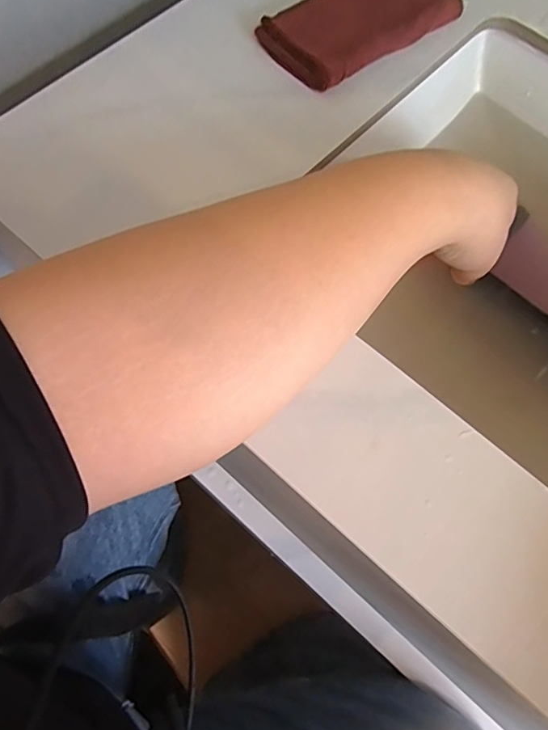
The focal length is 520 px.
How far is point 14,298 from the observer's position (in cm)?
21.2

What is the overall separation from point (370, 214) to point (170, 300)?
0.111 meters

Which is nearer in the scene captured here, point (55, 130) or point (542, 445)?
point (55, 130)

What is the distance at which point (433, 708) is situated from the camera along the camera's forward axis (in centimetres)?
54.9

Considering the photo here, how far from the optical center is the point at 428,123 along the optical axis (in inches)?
17.69

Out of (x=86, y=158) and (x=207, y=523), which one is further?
(x=207, y=523)

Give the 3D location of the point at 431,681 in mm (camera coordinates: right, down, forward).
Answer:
(183, 369, 590)

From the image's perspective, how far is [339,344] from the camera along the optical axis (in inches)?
10.44

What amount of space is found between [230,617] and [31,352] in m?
0.910

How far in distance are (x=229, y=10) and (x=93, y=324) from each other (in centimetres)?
32.1

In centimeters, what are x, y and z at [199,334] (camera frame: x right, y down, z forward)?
(-3.1, -1.3, 21.9)

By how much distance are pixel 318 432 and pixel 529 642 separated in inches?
5.66

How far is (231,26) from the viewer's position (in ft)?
1.304

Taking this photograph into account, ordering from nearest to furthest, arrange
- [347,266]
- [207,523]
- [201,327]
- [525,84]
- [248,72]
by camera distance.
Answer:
1. [201,327]
2. [347,266]
3. [248,72]
4. [525,84]
5. [207,523]

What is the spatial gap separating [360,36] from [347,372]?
26.1 centimetres

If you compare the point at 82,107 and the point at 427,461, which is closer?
the point at 427,461

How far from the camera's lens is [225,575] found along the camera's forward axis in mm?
988

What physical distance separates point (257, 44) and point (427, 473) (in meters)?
0.329

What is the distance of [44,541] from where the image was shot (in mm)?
216

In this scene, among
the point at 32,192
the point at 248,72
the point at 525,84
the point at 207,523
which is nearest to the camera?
the point at 32,192

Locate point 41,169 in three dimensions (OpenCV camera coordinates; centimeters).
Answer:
(-15.1, -12.6, 34.2)

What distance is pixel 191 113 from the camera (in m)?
0.364

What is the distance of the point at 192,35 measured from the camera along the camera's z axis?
395mm
